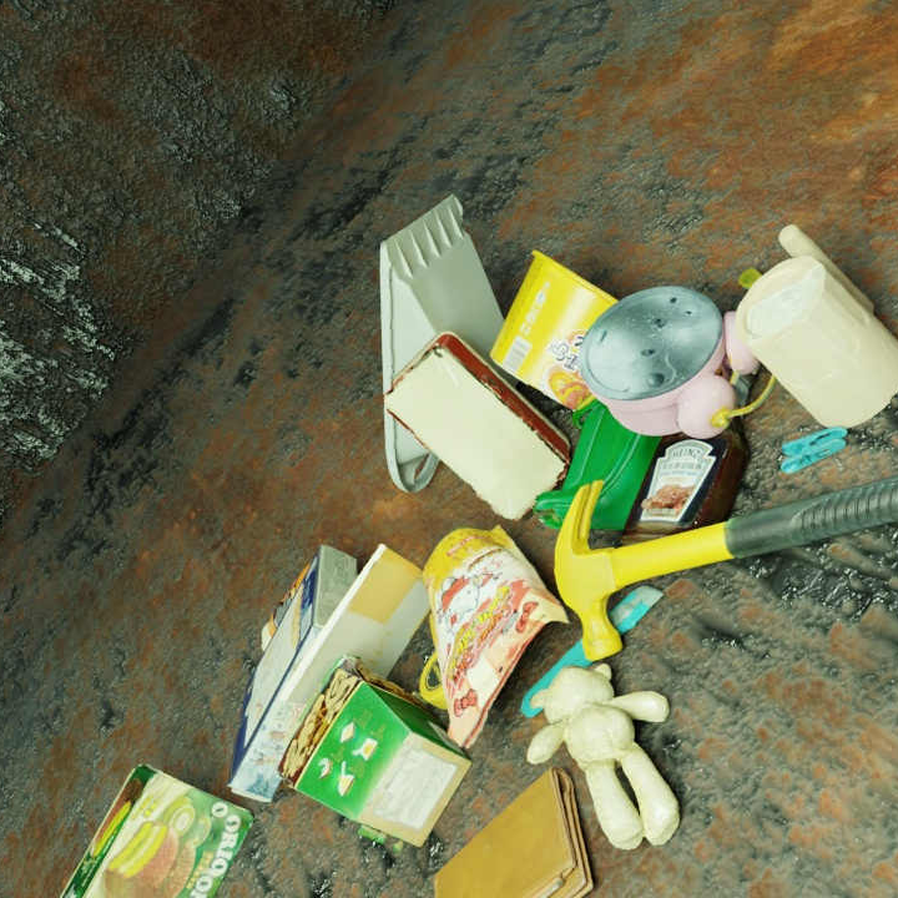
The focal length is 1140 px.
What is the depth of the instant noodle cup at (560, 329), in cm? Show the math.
Edges: (583, 278), (535, 389)
Physical size: about 11.4 cm
Size in the image = sqrt((583 - 535)^2 + (389 - 278)^2) = 121 px
Distance = focal length * physical size / size in the image = 1140 * 11.4 / 121 = 107.4 cm
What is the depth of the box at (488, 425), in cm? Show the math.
Edges: (410, 361), (549, 490)
Physical size: about 17.2 cm
Size in the image = sqrt((549 - 410)^2 + (490 - 361)^2) = 190 px
Distance = focal length * physical size / size in the image = 1140 * 17.2 / 190 = 103.2 cm
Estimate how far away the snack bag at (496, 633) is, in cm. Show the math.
Edges: (466, 527), (466, 748)
Physical size: about 18.0 cm
Size in the image = 748 - 527 = 221 px
Distance = focal length * physical size / size in the image = 1140 * 18.0 / 221 = 92.9 cm
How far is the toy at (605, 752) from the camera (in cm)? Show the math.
Edges: (609, 666), (609, 841)
Physical size: about 12.0 cm
Size in the image = 841 - 666 = 175 px
Distance = focal length * physical size / size in the image = 1140 * 12.0 / 175 = 78.2 cm
